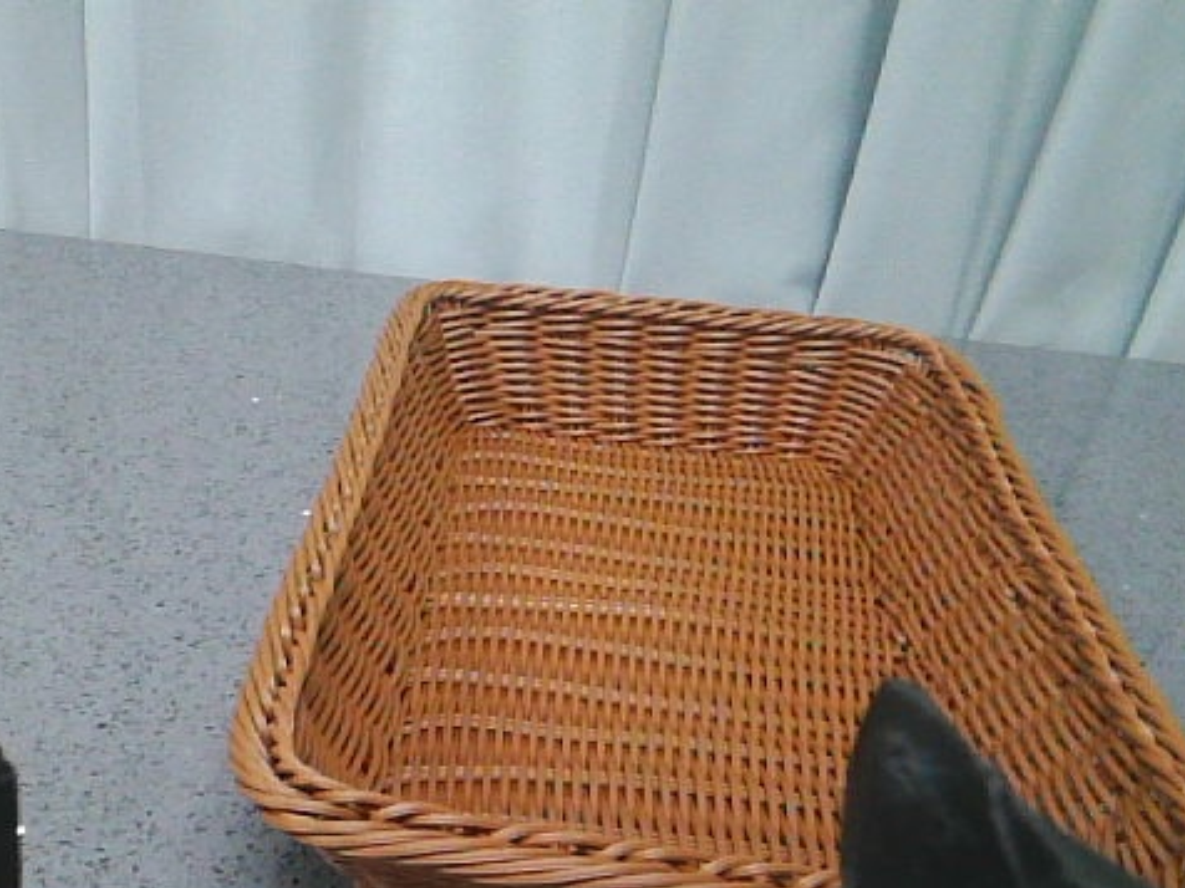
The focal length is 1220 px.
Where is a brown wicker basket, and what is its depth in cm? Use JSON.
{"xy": [713, 625], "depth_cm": 43.7}
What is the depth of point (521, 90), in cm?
67.1
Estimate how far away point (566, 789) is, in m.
0.363
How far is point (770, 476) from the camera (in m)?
0.535
